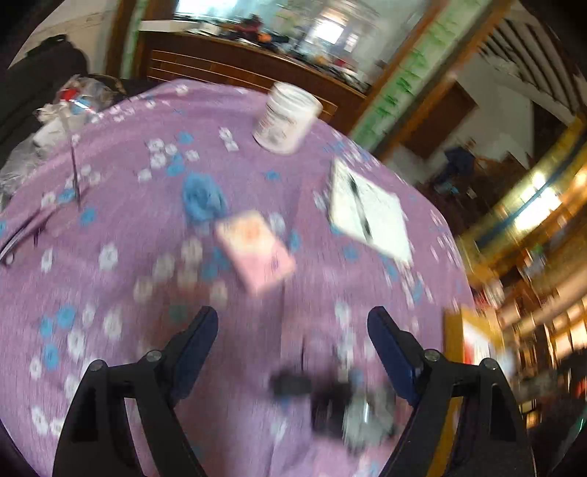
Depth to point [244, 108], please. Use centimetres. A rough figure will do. ~39 centimetres
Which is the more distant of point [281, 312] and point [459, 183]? point [459, 183]
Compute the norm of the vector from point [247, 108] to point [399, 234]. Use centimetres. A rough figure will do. ~40 centimetres
